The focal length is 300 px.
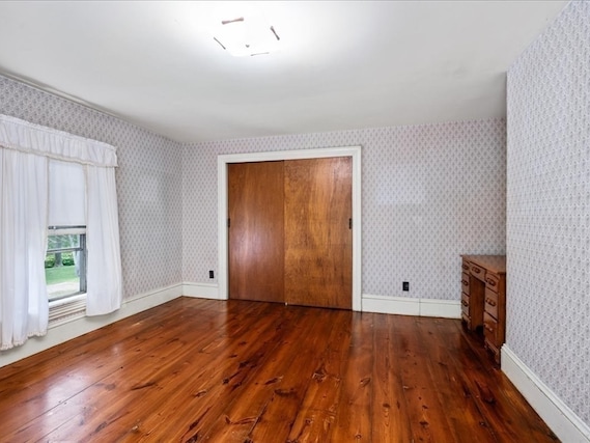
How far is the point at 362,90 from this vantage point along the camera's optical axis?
2.66 metres

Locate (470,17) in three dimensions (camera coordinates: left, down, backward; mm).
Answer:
(-987, -1150, -1681)

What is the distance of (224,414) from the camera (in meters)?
1.84

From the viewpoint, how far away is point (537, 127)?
1.85 metres

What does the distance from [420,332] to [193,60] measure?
324 centimetres

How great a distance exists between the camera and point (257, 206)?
432cm

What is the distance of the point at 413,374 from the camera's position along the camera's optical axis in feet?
7.59

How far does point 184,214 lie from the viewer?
463 cm

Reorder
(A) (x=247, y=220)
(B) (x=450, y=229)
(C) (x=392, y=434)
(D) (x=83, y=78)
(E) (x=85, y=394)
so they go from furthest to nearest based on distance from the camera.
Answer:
(A) (x=247, y=220)
(B) (x=450, y=229)
(D) (x=83, y=78)
(E) (x=85, y=394)
(C) (x=392, y=434)

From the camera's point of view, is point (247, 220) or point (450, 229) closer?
point (450, 229)

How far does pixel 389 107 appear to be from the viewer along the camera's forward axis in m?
3.07

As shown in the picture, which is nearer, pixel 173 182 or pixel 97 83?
pixel 97 83

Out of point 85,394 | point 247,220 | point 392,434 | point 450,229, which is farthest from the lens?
point 247,220

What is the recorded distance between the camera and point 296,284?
4157mm

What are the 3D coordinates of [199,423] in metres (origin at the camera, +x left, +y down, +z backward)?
(0.55, 1.18, -1.75)

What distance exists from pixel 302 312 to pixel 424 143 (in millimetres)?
2587

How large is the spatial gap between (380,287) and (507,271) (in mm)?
1697

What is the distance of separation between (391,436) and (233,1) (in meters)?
2.47

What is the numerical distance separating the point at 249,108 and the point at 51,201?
2.06 meters

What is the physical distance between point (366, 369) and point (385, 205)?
205 centimetres

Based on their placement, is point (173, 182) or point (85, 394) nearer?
point (85, 394)

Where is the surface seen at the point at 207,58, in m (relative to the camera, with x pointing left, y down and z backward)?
(0.61, -1.14, -2.12)

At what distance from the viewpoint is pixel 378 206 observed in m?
3.81
